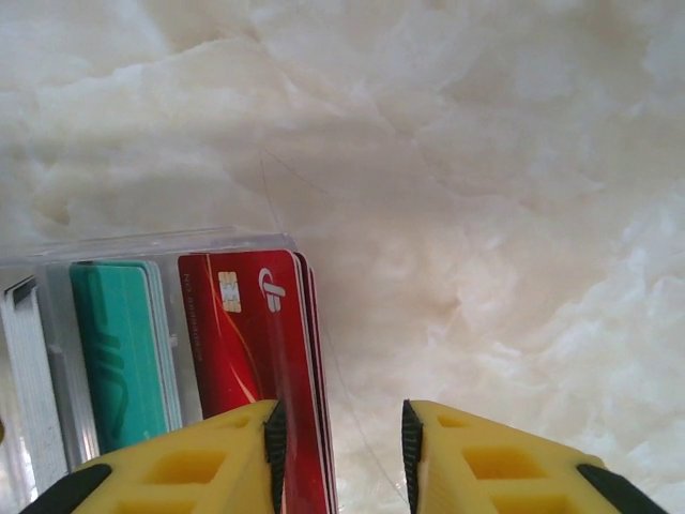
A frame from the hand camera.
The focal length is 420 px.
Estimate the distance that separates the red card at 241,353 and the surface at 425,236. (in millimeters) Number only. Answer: 93
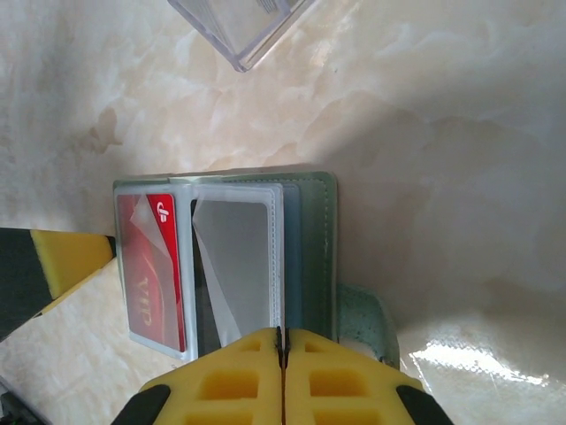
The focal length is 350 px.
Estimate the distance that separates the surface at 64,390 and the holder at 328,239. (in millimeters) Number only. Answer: 353
